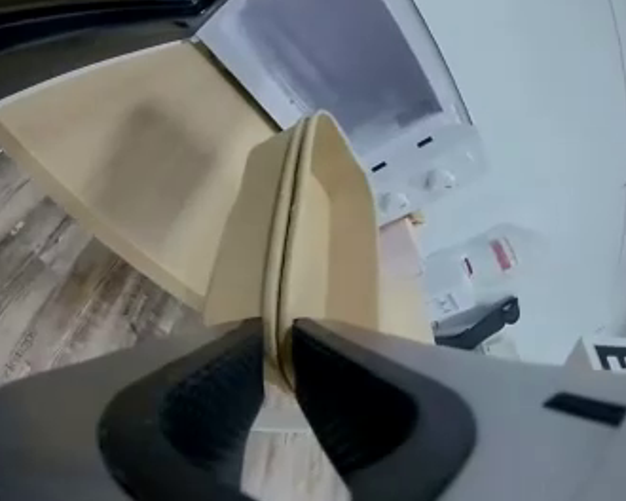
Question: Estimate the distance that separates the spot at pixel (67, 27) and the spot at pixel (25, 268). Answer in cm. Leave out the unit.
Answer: 88.0

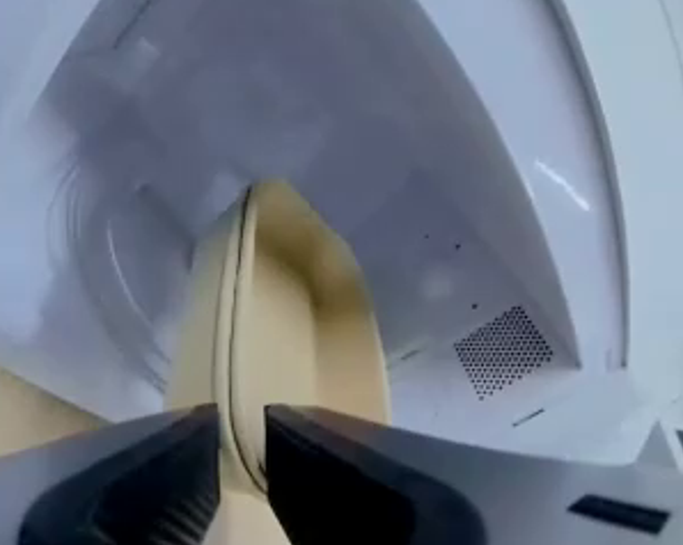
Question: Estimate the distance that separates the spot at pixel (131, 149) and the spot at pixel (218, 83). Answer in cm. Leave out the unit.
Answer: 11.5

